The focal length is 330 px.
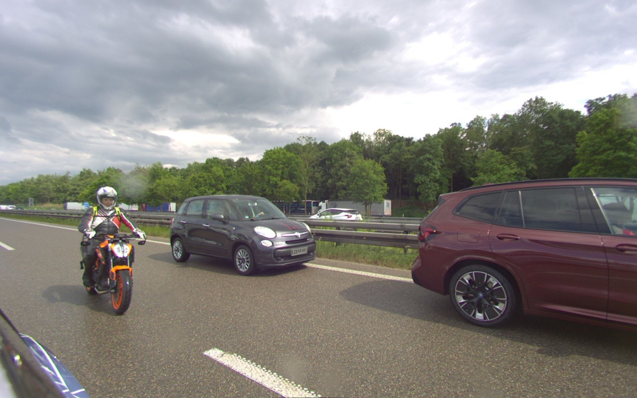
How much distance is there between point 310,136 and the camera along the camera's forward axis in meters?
53.0

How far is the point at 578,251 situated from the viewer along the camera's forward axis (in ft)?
10.6

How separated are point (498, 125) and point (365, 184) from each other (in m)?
34.7

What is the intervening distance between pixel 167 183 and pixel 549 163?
3001 inches

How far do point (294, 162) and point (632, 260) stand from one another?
174ft

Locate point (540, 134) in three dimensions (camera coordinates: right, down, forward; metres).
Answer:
(38.24, -10.37, 55.84)

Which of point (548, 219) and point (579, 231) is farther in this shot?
point (548, 219)

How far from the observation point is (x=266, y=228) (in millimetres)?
6579

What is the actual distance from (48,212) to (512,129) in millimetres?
78766

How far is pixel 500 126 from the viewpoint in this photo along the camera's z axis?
61.1 metres

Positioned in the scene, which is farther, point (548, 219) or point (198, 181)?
point (198, 181)

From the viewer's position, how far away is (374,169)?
151 ft

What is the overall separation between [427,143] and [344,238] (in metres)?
59.8

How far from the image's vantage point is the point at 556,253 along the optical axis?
10.9 ft

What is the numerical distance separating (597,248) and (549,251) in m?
0.37

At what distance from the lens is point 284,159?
5619 centimetres

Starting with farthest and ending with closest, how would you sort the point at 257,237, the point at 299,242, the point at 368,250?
1. the point at 368,250
2. the point at 299,242
3. the point at 257,237

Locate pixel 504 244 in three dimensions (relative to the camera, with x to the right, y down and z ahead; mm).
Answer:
(2089, 501, 3624)

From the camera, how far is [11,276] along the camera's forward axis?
6888 millimetres

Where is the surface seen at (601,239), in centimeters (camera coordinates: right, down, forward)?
(276, 39, 318)

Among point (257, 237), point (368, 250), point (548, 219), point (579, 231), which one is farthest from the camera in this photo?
point (368, 250)

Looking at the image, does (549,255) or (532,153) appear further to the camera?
(532,153)

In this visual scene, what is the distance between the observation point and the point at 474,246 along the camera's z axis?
3.80 metres
